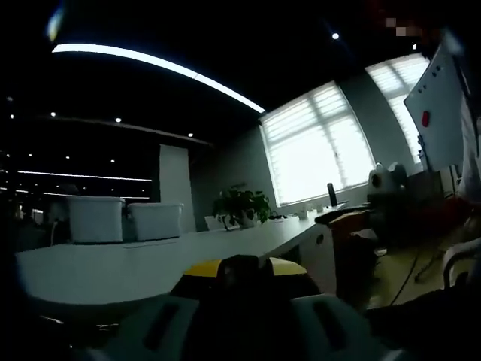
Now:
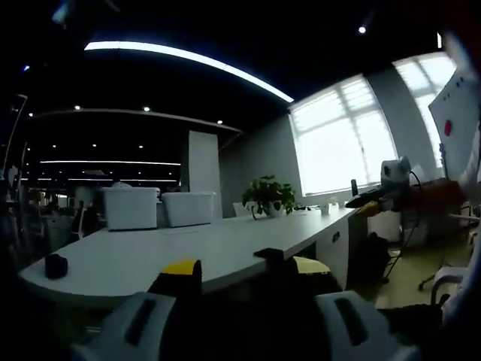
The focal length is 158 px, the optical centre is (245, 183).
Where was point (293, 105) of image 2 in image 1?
[264, 116]
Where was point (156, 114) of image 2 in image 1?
[128, 126]
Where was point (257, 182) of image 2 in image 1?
[227, 190]
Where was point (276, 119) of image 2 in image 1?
[247, 131]
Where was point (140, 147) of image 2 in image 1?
[112, 161]
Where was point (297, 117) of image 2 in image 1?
[268, 128]
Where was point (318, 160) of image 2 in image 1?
[291, 169]
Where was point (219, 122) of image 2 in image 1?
[190, 135]
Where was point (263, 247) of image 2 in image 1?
[232, 254]
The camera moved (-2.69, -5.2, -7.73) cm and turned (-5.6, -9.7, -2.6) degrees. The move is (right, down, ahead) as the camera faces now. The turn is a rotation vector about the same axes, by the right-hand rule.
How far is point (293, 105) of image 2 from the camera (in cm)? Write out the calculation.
Same point in image 1: (264, 116)
Lens distortion: too large to triangulate
Estimated depth: about 282.9 cm
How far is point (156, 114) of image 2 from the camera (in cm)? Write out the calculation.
Same point in image 1: (128, 126)
Lens distortion: too large to triangulate
Estimated depth: about 256.8 cm
